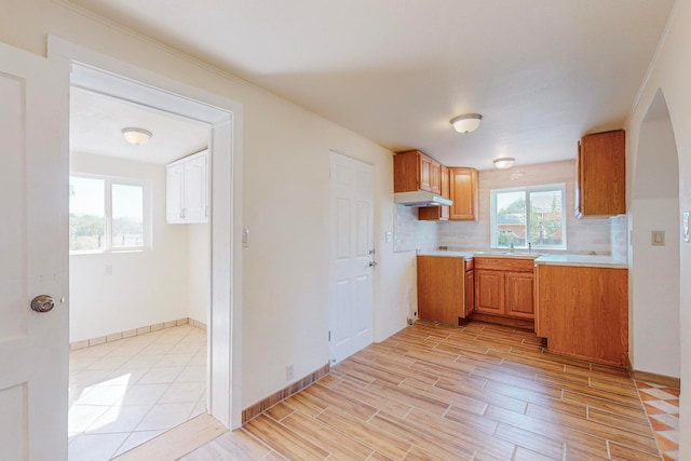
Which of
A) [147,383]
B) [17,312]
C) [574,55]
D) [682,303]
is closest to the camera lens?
[17,312]

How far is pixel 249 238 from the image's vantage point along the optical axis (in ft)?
6.94

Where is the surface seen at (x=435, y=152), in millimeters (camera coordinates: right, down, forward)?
(1149, -991, 3889)

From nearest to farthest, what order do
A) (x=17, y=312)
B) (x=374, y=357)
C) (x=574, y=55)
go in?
(x=17, y=312) < (x=574, y=55) < (x=374, y=357)

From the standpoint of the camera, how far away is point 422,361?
9.88 feet

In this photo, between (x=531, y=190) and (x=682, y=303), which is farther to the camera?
(x=531, y=190)

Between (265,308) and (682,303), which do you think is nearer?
(682,303)

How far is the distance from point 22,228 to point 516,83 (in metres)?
2.77

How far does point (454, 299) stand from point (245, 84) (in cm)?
350

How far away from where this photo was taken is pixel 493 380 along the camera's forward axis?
2615 mm

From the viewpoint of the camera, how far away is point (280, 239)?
234 centimetres

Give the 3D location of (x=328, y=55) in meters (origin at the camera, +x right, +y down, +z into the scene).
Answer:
(-0.10, -1.01, 1.77)

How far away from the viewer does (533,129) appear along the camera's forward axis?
2.96m

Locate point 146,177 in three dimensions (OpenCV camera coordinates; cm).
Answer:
(-257, -68, 394)

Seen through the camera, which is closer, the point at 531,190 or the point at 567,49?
the point at 567,49

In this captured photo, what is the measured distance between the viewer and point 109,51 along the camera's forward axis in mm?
1476

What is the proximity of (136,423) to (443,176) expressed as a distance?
4.31 meters

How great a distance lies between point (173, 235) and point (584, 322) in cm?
493

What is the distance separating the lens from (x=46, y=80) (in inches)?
49.0

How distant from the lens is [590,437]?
1.88 m

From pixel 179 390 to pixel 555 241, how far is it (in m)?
4.92

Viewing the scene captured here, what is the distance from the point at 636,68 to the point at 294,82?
2172 millimetres

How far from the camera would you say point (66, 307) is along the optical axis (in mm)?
1351
